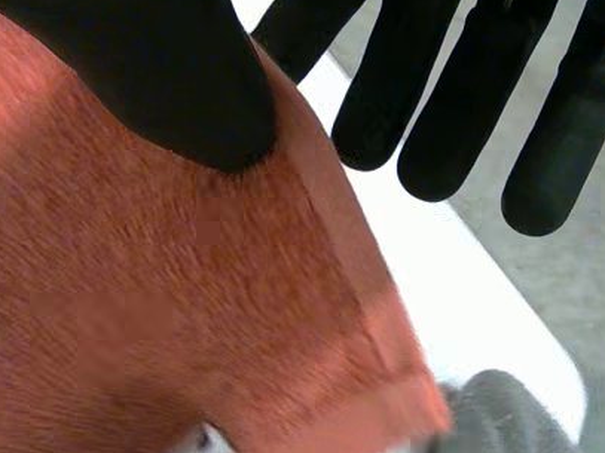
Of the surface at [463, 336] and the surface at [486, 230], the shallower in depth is the surface at [463, 336].
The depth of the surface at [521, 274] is 653 millimeters.
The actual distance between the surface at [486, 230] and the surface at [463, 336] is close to 166 millimeters.
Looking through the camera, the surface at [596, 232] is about 590 millimeters away.
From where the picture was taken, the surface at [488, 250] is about 664 millimeters away.
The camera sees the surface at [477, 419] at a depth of 335 millimeters.
